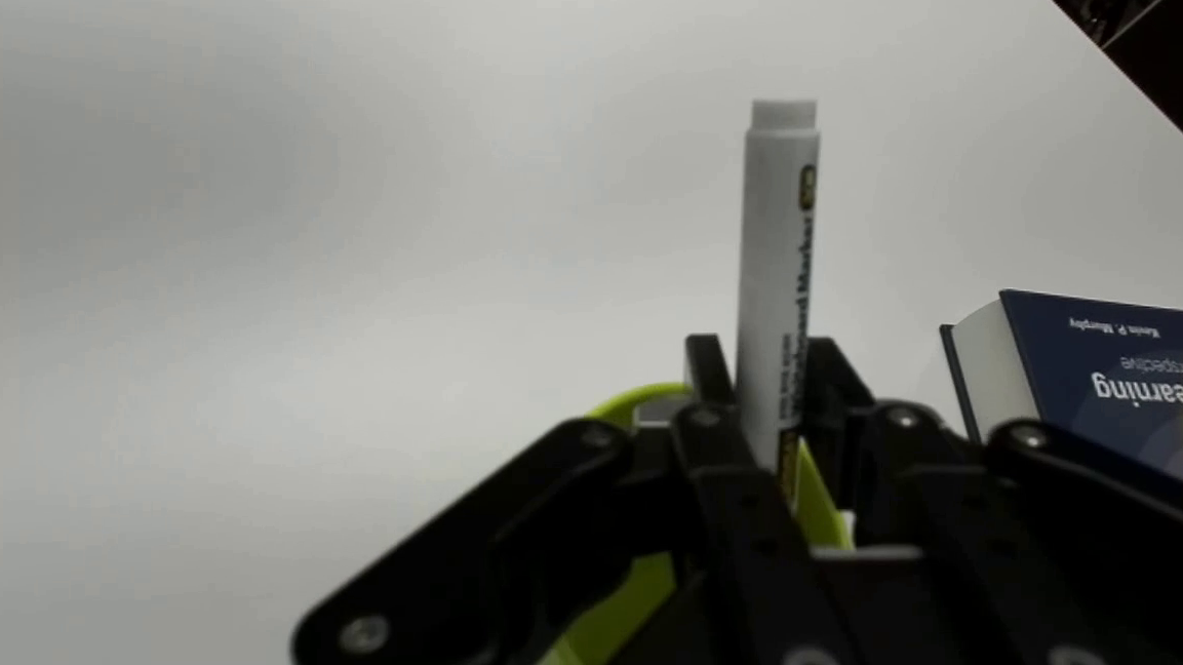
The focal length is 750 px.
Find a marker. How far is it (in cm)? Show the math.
Pixel: (778, 234)
Endpoints: (739, 283), (810, 286)
Size in the image = √((810 - 739)² + (286 - 283)²) = 71 px
Actual size ≈ 1.4 cm
Distance = focal length · actual size / size in the image = 750 · 1.4 / 71 = 14.8 cm
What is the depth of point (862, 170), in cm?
41.7
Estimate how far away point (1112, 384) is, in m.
0.333
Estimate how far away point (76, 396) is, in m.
0.242
